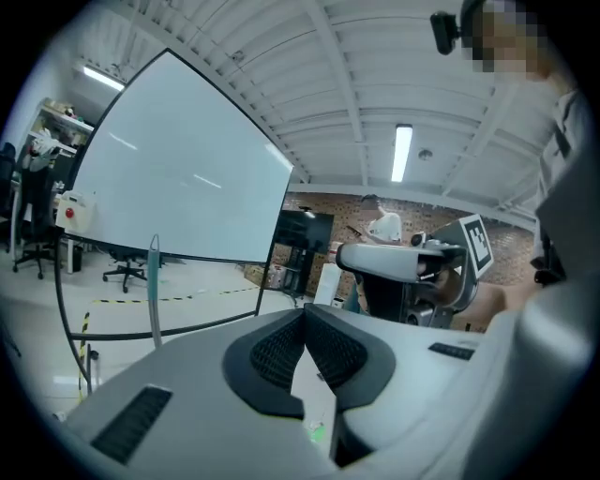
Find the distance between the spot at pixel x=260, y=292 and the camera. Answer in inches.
I'd say 42.0 in.
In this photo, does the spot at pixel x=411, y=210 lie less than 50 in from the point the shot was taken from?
no
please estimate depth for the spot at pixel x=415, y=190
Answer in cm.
230.9 cm or so.
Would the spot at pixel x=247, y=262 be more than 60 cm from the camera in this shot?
yes
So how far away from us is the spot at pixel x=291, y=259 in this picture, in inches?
Roughly 105.4 in.
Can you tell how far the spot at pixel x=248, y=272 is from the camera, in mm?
Its depth is about 2905 mm.
